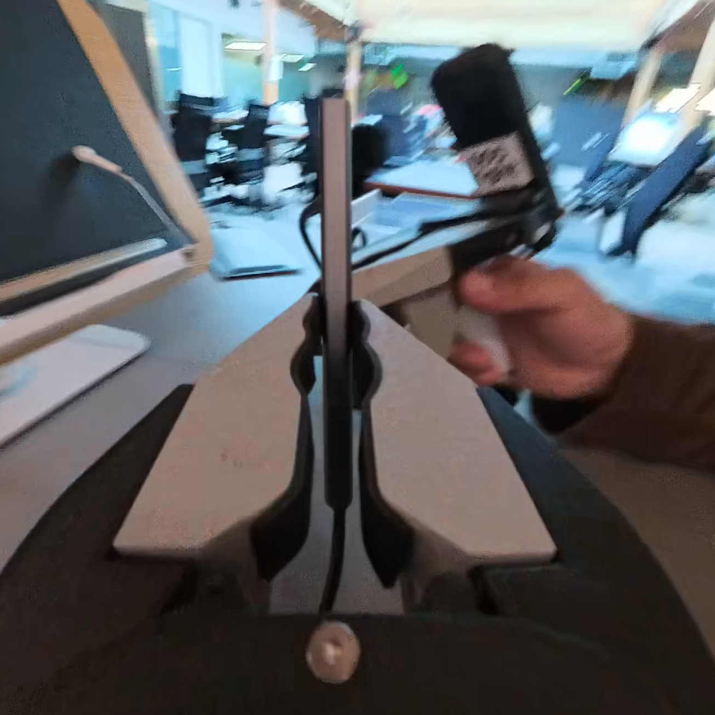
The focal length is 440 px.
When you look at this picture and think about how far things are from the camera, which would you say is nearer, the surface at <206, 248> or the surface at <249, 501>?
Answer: surface at <249, 501>
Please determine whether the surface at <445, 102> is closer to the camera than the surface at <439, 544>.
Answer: No.
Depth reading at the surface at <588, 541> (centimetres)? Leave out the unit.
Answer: 6.8
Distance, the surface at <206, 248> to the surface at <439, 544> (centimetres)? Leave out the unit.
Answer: 35.5
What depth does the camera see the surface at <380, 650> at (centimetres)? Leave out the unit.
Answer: 5.1
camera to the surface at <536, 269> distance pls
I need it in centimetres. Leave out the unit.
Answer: 23.6
